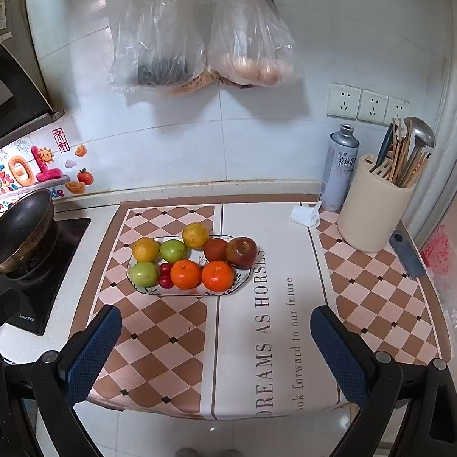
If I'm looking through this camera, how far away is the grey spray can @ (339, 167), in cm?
50.3 cm
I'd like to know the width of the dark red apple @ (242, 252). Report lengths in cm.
6.2 cm
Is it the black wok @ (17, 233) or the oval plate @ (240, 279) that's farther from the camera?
the black wok
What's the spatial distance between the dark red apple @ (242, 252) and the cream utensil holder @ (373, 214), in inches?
12.1 in
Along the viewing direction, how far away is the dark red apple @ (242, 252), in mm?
447 mm
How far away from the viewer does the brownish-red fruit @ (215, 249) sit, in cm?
48.9 cm
